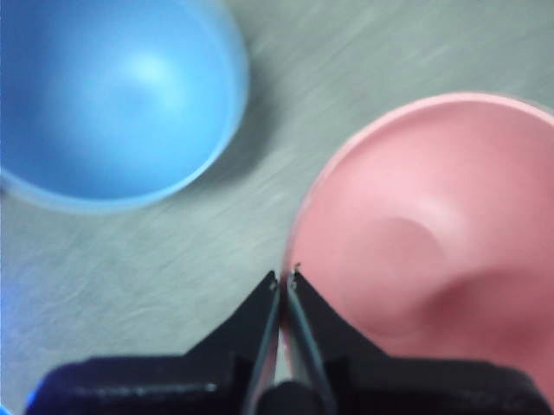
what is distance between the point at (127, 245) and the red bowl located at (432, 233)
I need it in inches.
Roughly 7.5 inches in a straight line.

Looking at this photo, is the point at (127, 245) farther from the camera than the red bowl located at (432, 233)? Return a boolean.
True

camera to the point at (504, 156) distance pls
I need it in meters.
The camera is 0.154 meters from the point at (504, 156).

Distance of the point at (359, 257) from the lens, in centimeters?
Close to 17.6 centimeters.

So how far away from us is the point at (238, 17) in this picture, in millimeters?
About 301 millimeters from the camera.

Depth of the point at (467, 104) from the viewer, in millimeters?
I'd estimate 136 millimeters.

